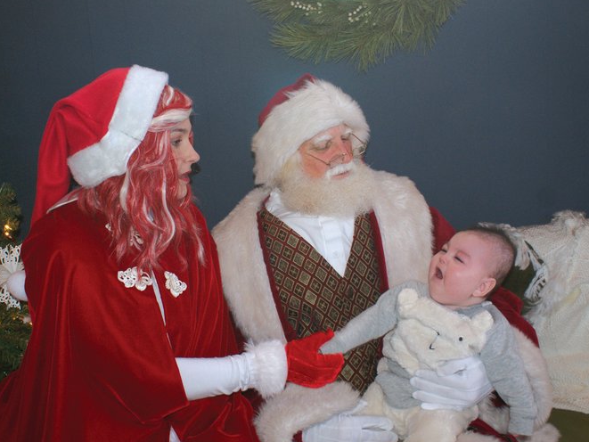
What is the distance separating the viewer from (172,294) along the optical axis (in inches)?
81.8

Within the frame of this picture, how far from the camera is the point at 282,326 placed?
246 centimetres

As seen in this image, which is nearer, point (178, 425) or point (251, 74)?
point (178, 425)

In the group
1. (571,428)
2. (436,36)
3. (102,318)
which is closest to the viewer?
(102,318)

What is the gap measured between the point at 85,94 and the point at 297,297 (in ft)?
3.69

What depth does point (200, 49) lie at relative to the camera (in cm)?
320

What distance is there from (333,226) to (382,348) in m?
0.54

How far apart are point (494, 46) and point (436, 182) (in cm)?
80

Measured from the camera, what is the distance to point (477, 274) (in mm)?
2115

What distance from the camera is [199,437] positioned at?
2.05 meters

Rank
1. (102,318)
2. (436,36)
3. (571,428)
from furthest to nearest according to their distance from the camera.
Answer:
(436,36) → (571,428) → (102,318)

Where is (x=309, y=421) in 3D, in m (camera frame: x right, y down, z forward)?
(0.05, 0.72, 2.14)

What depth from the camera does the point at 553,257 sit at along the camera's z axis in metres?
2.94

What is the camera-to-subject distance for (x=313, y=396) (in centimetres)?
217

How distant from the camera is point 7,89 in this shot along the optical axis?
3251 mm

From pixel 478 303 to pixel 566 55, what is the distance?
187 cm

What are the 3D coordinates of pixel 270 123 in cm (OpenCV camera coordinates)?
(-11, -43, 261)

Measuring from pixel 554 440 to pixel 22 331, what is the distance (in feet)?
7.72

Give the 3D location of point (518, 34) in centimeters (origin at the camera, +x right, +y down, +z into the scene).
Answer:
(123, -103, 331)

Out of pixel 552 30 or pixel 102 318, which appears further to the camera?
pixel 552 30

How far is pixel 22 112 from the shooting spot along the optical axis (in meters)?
3.28

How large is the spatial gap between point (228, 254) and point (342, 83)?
4.27ft

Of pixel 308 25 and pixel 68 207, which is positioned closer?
pixel 68 207
